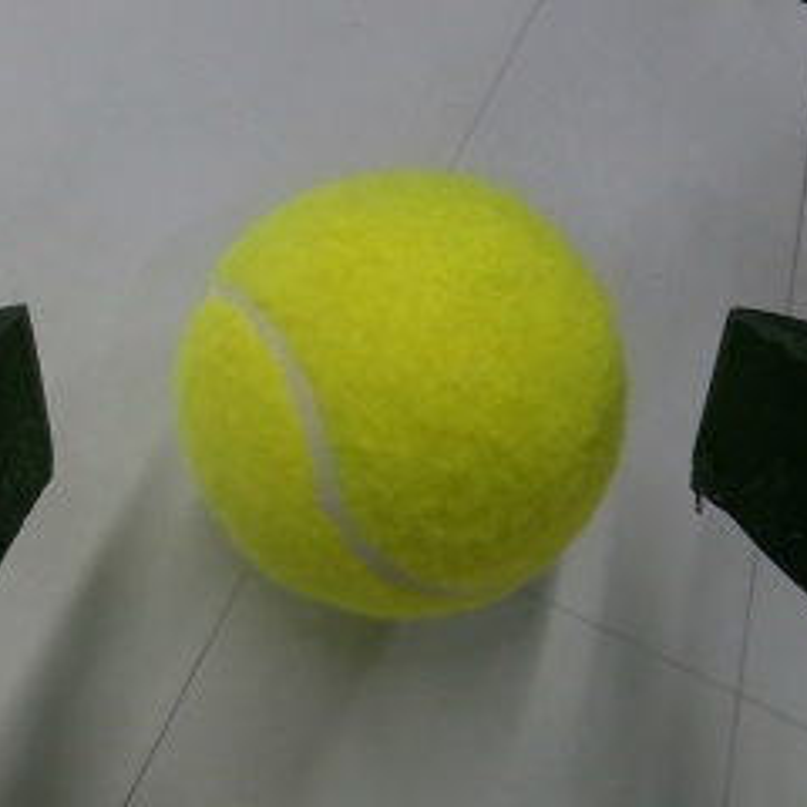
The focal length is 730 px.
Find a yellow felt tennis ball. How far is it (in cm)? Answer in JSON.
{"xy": [401, 385], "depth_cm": 8.2}
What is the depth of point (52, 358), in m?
0.144
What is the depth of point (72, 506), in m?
0.130
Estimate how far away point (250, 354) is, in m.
0.089
